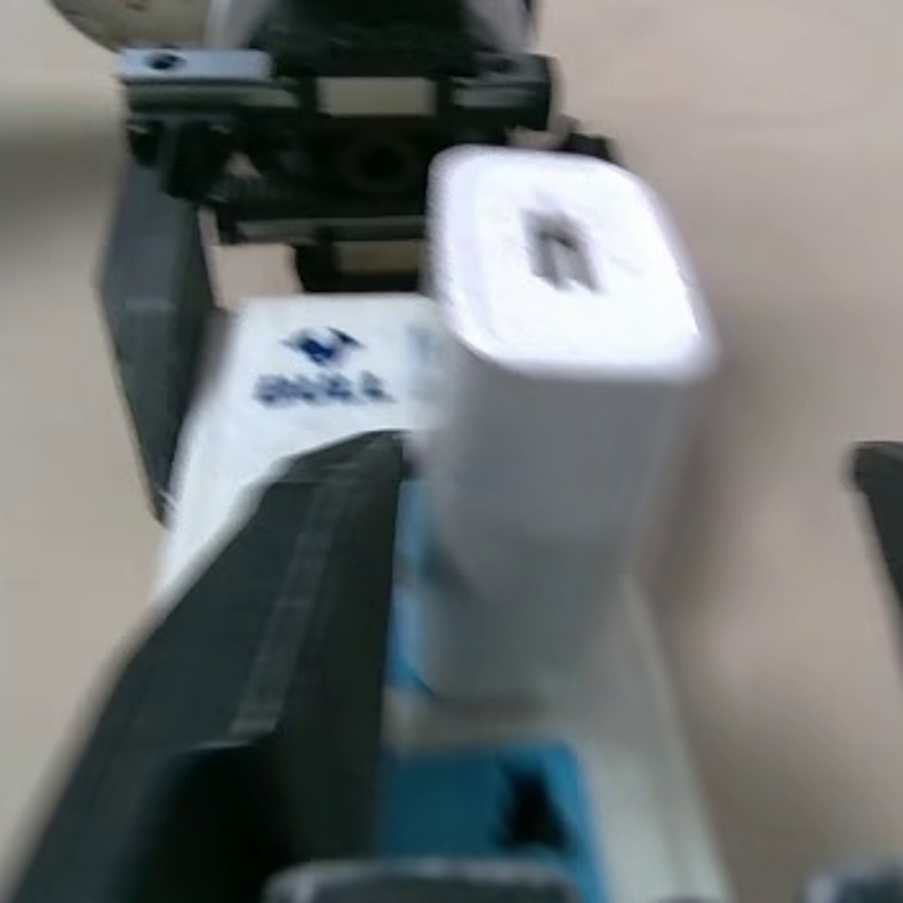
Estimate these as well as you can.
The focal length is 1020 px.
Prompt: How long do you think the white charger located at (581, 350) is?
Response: About 2.5 in.

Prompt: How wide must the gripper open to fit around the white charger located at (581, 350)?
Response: About 1.0 in.

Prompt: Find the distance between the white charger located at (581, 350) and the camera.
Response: About 3.7 in.

